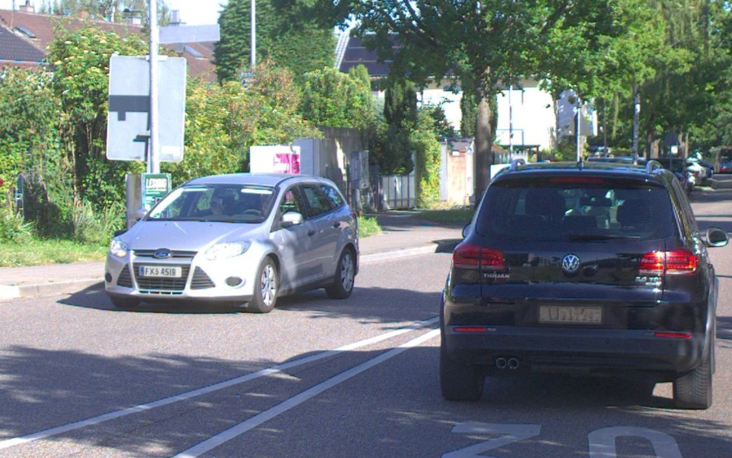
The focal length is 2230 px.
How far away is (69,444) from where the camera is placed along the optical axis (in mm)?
12235

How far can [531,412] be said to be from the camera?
1436 centimetres

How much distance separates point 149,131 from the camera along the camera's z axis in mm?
39346

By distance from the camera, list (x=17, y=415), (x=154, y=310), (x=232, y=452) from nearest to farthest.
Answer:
(x=232, y=452) → (x=17, y=415) → (x=154, y=310)

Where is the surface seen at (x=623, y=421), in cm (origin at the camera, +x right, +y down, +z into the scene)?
(162, 120, 1403)

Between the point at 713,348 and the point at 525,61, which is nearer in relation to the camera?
the point at 713,348

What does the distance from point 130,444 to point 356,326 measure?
9279 mm

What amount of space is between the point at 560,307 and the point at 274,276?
31.3ft

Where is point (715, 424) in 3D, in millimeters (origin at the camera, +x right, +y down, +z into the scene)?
(2194, 1217, 14022)

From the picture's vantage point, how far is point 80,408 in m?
14.1

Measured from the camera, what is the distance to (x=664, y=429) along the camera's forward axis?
1358 centimetres

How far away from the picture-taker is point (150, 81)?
38724 mm

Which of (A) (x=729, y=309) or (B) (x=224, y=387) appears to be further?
(B) (x=224, y=387)

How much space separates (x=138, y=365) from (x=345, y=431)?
4276 mm

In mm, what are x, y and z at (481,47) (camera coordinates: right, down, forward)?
(3049, -4768, 58787)

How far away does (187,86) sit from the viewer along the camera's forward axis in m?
34.8

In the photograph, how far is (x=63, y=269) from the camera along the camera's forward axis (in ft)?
90.8

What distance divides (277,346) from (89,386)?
12.5 feet

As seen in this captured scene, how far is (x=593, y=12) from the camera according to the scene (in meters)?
59.3

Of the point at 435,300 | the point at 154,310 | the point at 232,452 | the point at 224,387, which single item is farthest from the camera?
the point at 435,300

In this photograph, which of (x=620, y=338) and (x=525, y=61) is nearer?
(x=620, y=338)

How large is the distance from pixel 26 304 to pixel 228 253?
7.18ft

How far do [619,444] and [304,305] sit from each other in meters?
11.4
